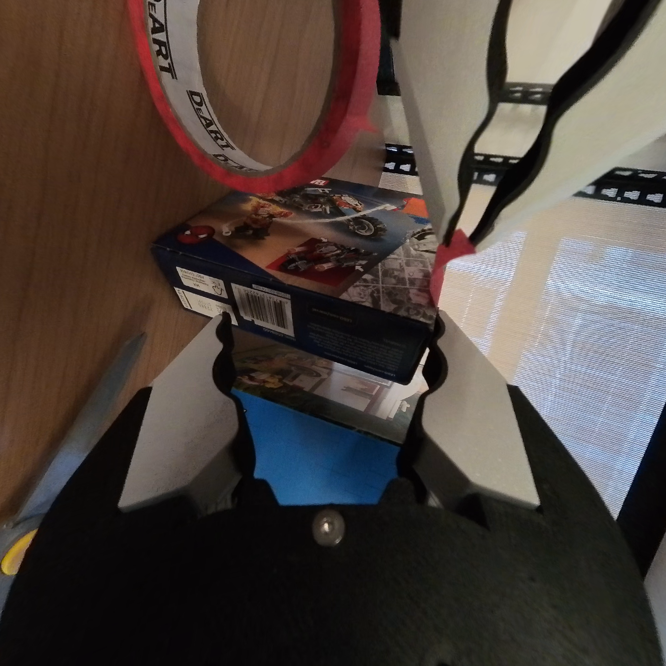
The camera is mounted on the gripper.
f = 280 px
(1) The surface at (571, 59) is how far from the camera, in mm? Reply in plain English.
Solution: From the viewpoint of this photo, the surface at (571, 59) is 458 mm away.
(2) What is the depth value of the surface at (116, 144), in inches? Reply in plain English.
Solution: The z-distance from the camera to the surface at (116, 144) is 5 in.
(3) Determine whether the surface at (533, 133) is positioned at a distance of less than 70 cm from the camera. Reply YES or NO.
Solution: YES.
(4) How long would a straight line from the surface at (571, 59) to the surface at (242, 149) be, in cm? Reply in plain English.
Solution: The distance separating the surface at (571, 59) and the surface at (242, 149) is roughly 62 cm.
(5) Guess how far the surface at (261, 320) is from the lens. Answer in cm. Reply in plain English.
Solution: In this image, the depth of the surface at (261, 320) is roughly 15 cm.
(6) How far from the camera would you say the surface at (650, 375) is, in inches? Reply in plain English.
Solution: The surface at (650, 375) appears at a camera distance of 18 in.
